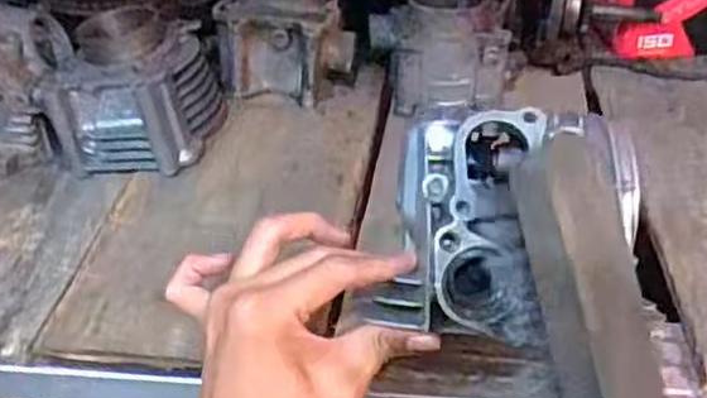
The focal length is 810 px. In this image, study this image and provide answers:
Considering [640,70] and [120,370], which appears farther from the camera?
[640,70]

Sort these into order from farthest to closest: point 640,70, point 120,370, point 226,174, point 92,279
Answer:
point 640,70, point 226,174, point 92,279, point 120,370

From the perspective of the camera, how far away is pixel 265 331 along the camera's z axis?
1.162 ft

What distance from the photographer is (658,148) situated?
646 mm

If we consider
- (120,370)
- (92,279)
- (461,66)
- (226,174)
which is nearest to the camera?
(120,370)

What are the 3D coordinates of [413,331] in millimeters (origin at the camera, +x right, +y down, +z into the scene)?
(29, 64, 389)

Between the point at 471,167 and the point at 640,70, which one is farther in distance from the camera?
the point at 640,70

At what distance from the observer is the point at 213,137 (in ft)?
2.11

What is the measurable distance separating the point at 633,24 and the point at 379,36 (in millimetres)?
233

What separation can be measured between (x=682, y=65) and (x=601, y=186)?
488mm

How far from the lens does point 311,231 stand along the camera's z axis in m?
0.41

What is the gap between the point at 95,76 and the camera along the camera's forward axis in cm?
58.8

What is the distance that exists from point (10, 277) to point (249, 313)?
23.7cm

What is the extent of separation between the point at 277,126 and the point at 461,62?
0.16 m

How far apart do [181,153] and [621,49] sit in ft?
1.39

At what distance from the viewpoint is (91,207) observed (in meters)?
0.57

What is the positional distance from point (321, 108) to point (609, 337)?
0.43 meters

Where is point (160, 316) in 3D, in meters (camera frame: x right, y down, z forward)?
(-0.114, 0.069, 0.470)

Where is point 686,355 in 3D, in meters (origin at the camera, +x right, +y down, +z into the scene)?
(0.189, 0.089, 0.464)

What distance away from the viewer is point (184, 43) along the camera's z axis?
0.62 m

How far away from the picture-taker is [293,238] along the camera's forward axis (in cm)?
40.2

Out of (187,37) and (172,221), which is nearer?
(172,221)

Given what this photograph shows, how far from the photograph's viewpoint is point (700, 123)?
2.200 feet
